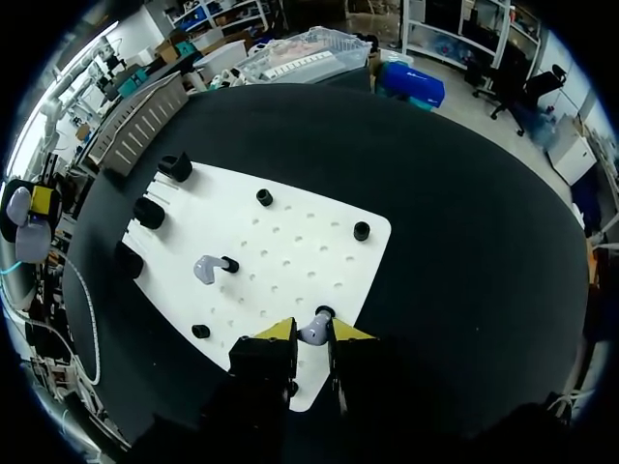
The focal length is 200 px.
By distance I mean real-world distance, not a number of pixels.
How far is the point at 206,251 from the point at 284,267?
7.4 centimetres

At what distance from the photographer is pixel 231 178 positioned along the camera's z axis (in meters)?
0.180

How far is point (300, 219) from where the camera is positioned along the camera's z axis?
0.154 metres

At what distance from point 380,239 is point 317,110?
17.2 cm

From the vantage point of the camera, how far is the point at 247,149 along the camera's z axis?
20.0 centimetres

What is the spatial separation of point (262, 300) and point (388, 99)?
267 millimetres

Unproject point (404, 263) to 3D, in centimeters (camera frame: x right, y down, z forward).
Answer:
(6.7, 1.5, 13.9)

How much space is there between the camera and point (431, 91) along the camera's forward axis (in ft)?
2.251

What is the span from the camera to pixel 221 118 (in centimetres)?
23.6

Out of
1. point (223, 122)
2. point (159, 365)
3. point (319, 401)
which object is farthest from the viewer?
point (223, 122)

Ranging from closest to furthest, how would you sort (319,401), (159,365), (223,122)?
1. (319,401)
2. (159,365)
3. (223,122)

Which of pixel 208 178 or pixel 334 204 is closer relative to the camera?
pixel 334 204

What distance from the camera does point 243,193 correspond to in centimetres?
17.1

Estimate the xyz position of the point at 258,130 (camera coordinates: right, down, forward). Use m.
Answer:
(-0.064, -0.131, 0.208)

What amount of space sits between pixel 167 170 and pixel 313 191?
0.526 ft

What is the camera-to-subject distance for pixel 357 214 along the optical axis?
5.85 inches

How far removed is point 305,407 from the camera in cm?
11.1

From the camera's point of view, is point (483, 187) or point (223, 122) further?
point (223, 122)

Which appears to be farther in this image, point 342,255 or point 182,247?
point 182,247

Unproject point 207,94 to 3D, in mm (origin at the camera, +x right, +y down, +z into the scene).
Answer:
(-214, -301, 289)

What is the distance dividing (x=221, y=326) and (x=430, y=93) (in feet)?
3.934

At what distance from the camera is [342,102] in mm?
205

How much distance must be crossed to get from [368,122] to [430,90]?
3.179 ft
